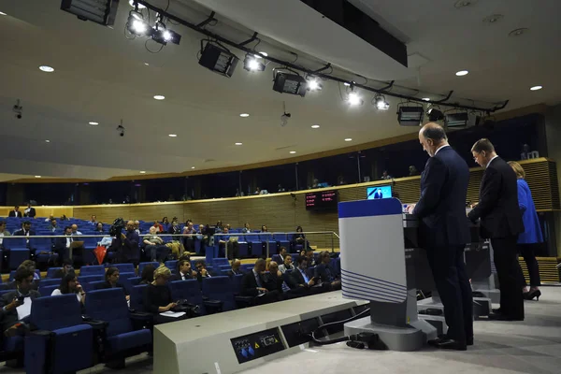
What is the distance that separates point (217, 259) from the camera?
8.30 metres

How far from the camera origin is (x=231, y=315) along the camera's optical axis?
274 cm

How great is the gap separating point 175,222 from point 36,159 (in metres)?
4.63

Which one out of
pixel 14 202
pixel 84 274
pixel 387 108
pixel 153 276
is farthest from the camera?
pixel 14 202

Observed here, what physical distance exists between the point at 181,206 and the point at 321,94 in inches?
478

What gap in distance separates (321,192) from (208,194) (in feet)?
20.2

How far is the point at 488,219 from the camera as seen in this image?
3016mm

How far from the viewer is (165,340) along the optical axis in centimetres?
203

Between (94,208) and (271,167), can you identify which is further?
(94,208)

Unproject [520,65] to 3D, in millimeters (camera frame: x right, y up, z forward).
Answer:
(4056, 2048, 6699)

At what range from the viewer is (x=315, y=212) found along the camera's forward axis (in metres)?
14.4

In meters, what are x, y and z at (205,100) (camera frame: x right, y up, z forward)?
(-1.47, 1.69, 7.75)

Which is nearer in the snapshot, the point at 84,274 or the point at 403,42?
the point at 403,42

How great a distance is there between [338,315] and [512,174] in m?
1.71

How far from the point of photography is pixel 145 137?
10.9 metres

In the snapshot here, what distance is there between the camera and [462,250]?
8.13ft

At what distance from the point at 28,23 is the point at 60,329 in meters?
3.54

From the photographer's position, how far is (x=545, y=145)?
369 inches

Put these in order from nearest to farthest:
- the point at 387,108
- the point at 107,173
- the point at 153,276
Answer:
the point at 153,276, the point at 387,108, the point at 107,173

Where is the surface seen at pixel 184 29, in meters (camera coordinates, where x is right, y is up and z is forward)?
(-1.21, 1.99, 5.01)

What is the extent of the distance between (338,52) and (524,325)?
11.4 feet

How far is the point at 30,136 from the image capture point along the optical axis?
10.2 m

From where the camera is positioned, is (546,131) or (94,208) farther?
(94,208)
